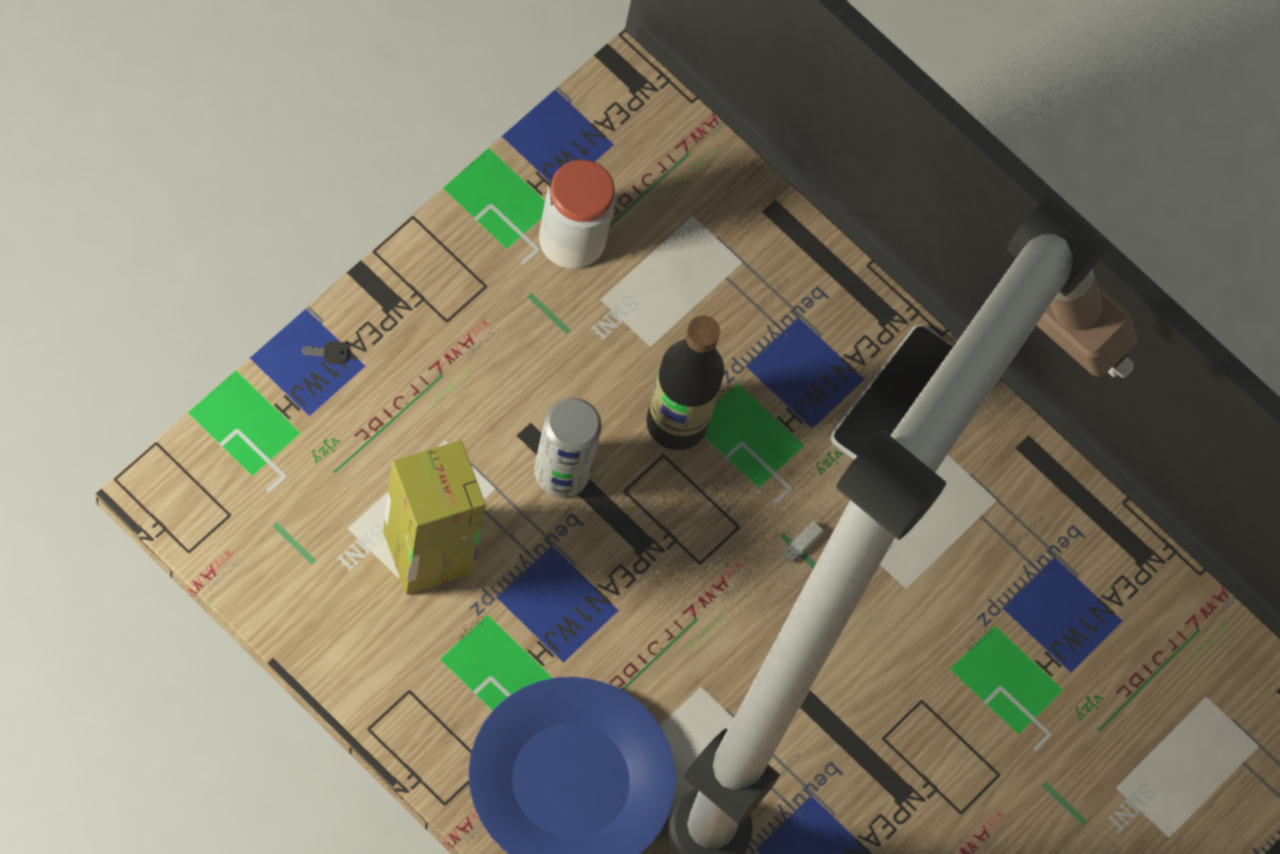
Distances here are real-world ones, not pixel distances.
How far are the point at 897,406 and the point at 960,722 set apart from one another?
1.050ft

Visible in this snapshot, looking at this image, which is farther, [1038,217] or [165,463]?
[165,463]

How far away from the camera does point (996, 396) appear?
4316 mm

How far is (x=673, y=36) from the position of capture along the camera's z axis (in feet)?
14.403

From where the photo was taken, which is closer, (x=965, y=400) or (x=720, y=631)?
(x=965, y=400)

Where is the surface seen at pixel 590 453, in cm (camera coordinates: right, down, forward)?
(-4.6, 2.5, 414.0)

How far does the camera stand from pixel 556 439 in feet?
13.490

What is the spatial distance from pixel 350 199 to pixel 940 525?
3.856 feet

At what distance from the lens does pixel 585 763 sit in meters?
4.137

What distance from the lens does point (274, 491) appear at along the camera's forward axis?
4.207 metres

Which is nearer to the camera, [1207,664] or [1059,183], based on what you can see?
[1207,664]

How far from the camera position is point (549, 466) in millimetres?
4169

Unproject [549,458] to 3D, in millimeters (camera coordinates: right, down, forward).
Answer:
(-85, 29, 4153)

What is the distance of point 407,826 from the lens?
16.152 feet

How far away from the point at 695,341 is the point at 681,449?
0.229 m

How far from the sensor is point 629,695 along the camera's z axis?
4.150m

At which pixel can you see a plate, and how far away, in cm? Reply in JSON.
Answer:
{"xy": [571, 770], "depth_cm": 413.3}

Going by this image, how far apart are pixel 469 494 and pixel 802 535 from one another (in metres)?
0.378

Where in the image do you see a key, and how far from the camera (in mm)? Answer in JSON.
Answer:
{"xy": [329, 352], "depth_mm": 4260}
